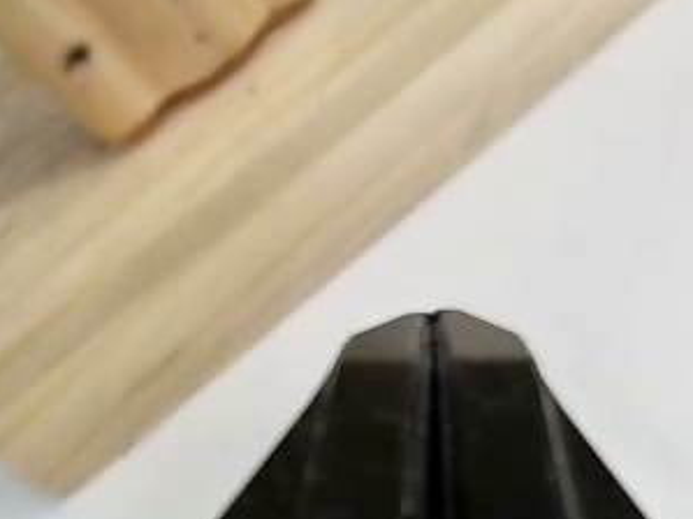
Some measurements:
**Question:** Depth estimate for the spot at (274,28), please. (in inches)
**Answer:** 5.1 inches

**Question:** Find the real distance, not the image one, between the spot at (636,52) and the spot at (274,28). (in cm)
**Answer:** 6.9 centimetres

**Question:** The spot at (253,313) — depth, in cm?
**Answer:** 12.3 centimetres

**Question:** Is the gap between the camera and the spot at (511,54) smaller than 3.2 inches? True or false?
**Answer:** false

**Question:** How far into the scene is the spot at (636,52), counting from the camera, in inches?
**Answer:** 5.3 inches

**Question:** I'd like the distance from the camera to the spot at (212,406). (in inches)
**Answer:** 4.7 inches

